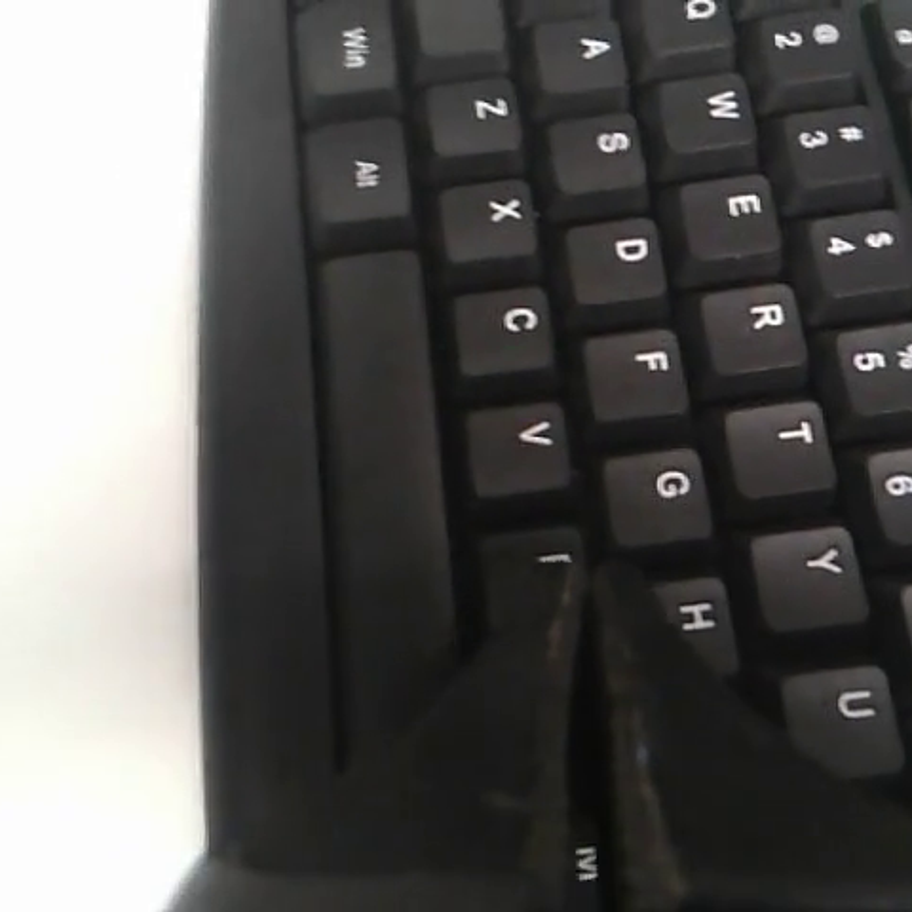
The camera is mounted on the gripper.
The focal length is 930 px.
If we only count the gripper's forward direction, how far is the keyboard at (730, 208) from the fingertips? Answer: I'd say 5.1 centimetres.
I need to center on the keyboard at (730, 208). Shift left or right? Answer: Right, that's it.
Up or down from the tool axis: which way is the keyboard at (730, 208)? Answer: The gripper should go up.
